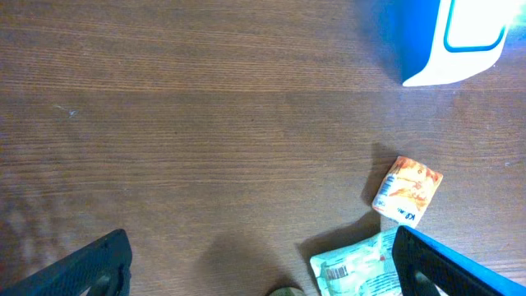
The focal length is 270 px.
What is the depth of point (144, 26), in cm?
28.7
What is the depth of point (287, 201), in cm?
32.0
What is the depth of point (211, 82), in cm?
30.1
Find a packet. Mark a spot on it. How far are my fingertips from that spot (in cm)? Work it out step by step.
Where the fingertips would meet: pixel (261, 243), depth ≈ 9.5 cm
Packet: pixel (412, 182), depth ≈ 32.0 cm
Ahead = object depth − fingertip depth = 32.0 − 9.5 = 22.5 cm
Right of the fingertips ≈ 17.9 cm
Down from the fingertips ≈ 0.6 cm
Total distance = √(ahead² + right² + down²) = √(22.5² + 17.9² + 0.6²) = 28.8 cm
